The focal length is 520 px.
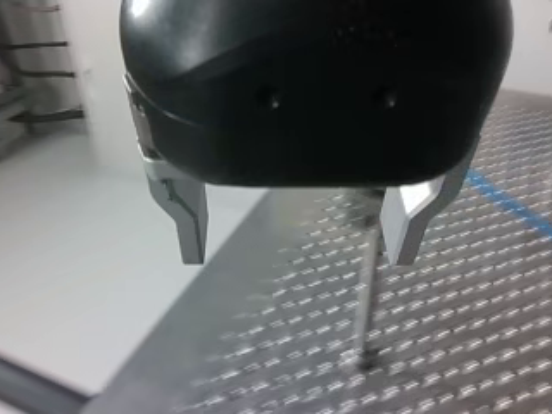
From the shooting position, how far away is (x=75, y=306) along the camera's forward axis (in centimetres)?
132.6

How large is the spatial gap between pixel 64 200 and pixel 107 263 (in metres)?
0.37

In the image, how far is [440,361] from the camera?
0.33 metres

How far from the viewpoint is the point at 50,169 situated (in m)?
1.86

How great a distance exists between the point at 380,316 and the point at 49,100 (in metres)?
1.96

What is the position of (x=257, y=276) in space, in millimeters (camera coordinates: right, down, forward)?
(-14, 52, 390)

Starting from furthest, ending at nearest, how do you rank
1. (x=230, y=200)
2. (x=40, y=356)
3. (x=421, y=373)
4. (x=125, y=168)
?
(x=125, y=168) → (x=230, y=200) → (x=40, y=356) → (x=421, y=373)

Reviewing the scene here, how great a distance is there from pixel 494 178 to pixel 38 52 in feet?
5.97

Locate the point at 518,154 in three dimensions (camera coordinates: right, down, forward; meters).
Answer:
(0.250, -0.054, 0.554)

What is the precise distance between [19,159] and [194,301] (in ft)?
5.90

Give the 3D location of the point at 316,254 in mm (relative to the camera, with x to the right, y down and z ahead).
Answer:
(32, 37, 413)

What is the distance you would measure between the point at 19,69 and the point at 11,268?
0.83 m

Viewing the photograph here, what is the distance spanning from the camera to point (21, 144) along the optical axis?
79.23 inches

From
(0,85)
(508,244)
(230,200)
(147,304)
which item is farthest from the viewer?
(0,85)

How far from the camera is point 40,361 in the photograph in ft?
3.89

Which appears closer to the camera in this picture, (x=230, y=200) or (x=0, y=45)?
(x=230, y=200)

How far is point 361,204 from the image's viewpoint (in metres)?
0.47

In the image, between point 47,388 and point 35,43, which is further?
point 35,43

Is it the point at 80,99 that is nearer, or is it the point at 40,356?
the point at 40,356

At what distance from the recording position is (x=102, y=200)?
1700 millimetres

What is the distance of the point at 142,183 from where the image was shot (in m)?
1.78

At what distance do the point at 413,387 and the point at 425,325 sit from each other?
5.3 cm

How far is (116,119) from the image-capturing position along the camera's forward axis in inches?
64.89
